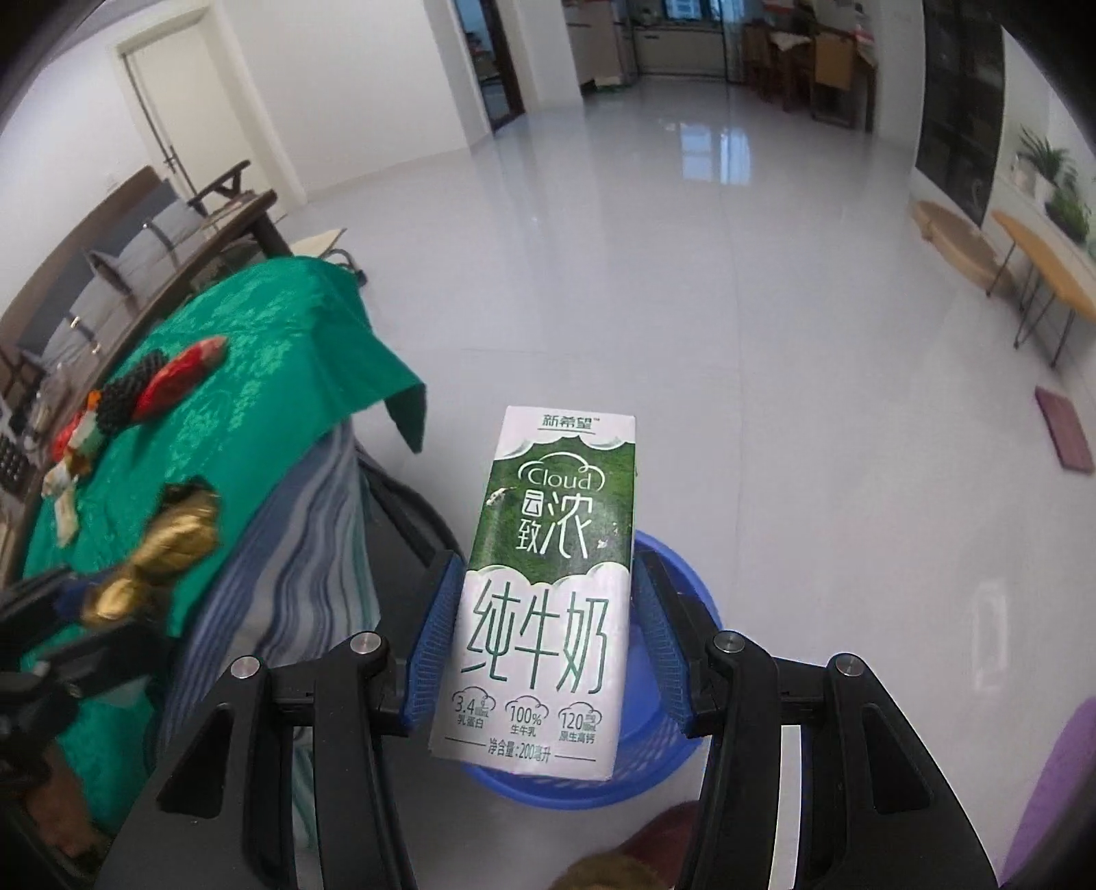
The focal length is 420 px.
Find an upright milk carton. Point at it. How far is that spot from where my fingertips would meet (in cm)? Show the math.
Where the fingertips would meet: pixel (547, 570), depth ≈ 12.9 cm
Upright milk carton: pixel (549, 582), depth ≈ 11.1 cm
Forward = object depth - fingertip depth = 11.1 - 12.9 = -1.8 cm
Right of the fingertips ≈ 0.0 cm
Down from the fingertips ≈ -0.2 cm
Straight-line distance = √(forward² + right² + down²) = √((-1.8)² + 0.0² + (-0.2)²) = 1.8 cm
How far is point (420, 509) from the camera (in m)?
0.674
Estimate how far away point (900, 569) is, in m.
0.470
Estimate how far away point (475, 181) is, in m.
1.618
